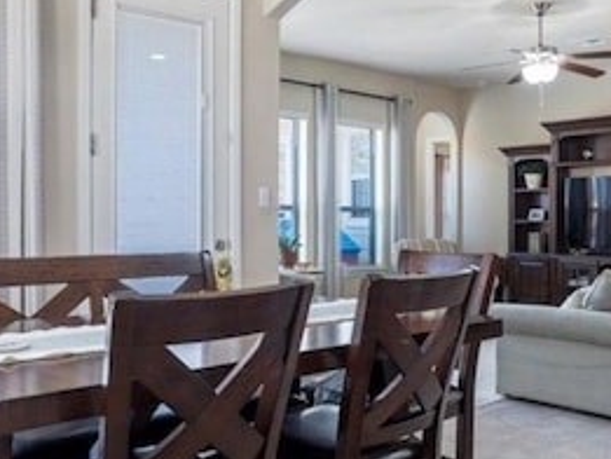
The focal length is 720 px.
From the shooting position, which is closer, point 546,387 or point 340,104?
point 546,387

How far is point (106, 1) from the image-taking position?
3235 mm

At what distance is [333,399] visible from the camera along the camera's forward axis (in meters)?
2.64

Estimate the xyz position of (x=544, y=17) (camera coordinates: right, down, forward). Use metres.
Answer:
(1.97, -1.76, 6.02)

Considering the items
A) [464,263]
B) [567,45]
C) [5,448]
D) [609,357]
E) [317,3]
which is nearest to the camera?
[5,448]

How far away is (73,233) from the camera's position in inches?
124

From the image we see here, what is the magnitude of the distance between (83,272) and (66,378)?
3.24 feet

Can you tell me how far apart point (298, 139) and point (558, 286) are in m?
3.19

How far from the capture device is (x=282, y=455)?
73.4 inches

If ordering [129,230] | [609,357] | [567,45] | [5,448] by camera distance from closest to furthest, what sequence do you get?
[5,448]
[129,230]
[609,357]
[567,45]

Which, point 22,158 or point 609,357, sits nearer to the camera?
point 22,158

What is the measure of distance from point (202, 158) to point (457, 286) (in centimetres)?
211

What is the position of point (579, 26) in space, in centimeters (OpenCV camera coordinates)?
(238, -177, 634)

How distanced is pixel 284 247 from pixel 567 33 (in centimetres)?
337

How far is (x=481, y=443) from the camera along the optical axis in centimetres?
389

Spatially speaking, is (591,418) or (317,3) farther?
(317,3)

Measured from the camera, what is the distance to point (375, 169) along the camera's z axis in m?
8.48

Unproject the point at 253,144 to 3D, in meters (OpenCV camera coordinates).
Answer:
(-0.28, -0.46, 3.83)

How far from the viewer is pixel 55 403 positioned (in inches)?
51.4

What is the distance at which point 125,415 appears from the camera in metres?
1.23

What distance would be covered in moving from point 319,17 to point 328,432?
4.76 m

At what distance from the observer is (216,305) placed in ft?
4.14

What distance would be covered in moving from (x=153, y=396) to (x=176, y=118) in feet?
7.86
